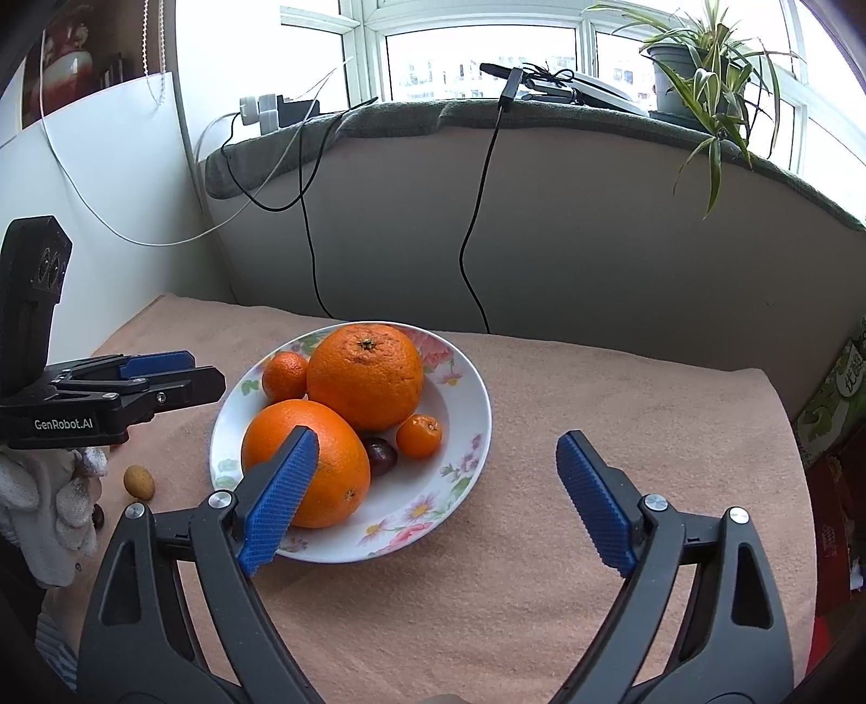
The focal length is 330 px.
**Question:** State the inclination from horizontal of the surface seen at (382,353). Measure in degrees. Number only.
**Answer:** 25

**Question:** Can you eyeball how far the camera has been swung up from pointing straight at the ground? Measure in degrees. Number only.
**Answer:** 48

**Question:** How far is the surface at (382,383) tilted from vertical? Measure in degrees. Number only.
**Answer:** 44

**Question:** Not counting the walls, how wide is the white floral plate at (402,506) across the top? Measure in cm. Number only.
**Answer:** 16.8

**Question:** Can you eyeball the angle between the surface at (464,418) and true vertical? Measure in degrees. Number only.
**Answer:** 57

